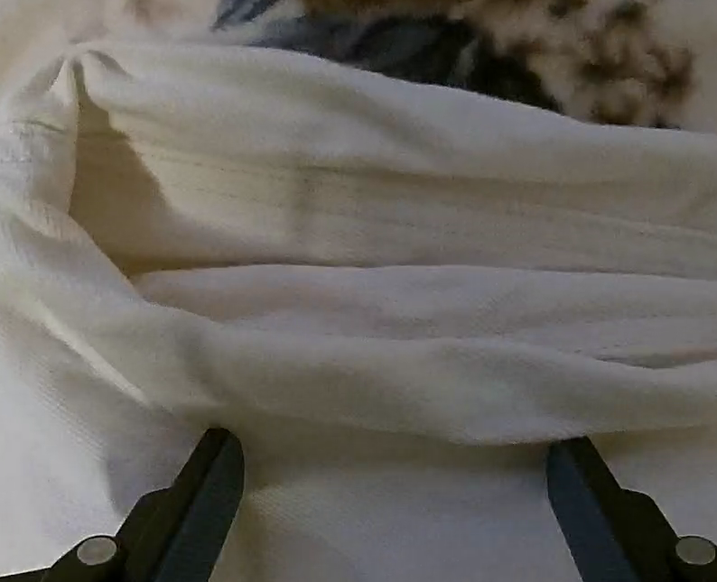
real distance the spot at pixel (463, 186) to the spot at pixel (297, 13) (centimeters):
11.2
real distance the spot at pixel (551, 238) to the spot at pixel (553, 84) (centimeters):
6.8
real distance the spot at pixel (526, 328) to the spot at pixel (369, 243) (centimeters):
6.0
